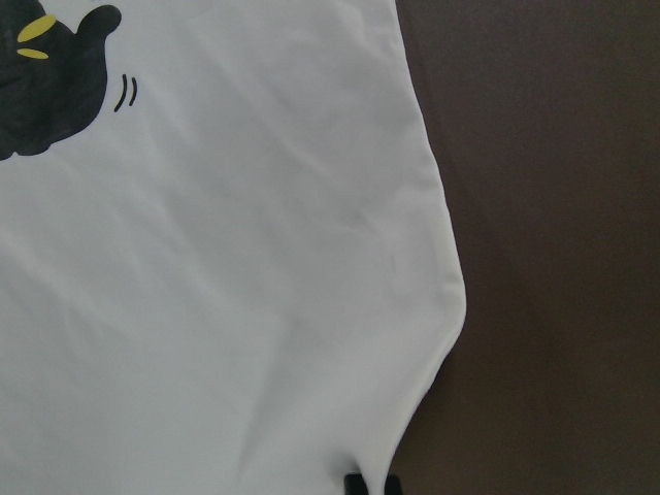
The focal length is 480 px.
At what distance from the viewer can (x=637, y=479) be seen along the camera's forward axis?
0.664 feet

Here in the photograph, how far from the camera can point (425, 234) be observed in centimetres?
22.7

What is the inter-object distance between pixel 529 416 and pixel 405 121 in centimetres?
14.8

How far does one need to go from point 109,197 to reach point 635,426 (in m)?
0.280

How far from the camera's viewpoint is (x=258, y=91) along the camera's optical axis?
0.250m

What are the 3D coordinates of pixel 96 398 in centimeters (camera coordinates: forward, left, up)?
(25.2, 12.4, -8.1)

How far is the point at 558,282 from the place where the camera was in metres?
0.215

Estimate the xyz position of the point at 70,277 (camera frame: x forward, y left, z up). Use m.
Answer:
(0.263, 0.144, -0.018)

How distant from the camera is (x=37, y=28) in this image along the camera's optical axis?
0.280m

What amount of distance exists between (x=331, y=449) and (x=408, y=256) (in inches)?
3.71

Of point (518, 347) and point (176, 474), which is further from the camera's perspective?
point (176, 474)

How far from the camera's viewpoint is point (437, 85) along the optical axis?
0.234 metres

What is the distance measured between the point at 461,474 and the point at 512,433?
0.030 m

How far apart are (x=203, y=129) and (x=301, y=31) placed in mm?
73

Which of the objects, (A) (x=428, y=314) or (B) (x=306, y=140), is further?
(B) (x=306, y=140)

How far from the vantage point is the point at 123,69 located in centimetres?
26.6

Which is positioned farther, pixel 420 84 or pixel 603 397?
pixel 420 84

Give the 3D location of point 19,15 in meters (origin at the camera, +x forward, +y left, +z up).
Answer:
(0.284, 0.187, 0.138)

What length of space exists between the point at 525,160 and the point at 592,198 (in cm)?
3.4

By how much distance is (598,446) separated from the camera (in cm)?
20.6

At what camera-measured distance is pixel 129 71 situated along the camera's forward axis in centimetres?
26.6
